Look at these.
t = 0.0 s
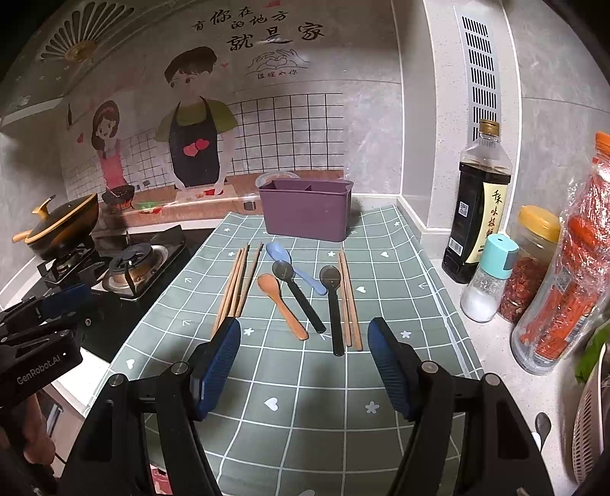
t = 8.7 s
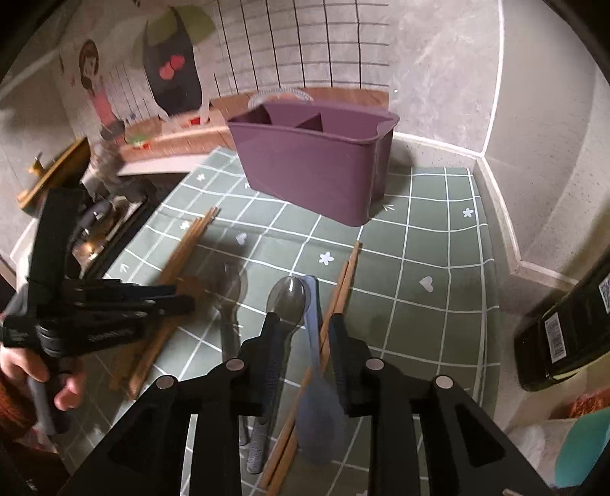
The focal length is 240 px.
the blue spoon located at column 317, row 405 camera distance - 6 inches
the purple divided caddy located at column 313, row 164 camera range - 8 inches
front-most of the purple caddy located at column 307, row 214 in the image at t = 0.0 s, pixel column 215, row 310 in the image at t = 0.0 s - pixel column 215, row 310 in the image at t = 0.0 s
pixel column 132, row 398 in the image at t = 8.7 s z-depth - 6 inches
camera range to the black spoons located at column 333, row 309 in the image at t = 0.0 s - 12 inches
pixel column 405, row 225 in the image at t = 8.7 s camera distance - 9 inches
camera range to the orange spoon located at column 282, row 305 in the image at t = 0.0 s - 13 inches
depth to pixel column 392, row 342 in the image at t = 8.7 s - 7 inches
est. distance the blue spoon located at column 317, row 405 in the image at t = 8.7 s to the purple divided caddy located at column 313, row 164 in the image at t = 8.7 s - 8 inches
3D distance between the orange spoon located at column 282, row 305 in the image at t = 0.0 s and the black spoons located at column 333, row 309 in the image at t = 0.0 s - 3 inches
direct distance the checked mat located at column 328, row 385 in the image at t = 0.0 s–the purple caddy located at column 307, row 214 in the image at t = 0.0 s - 13 inches
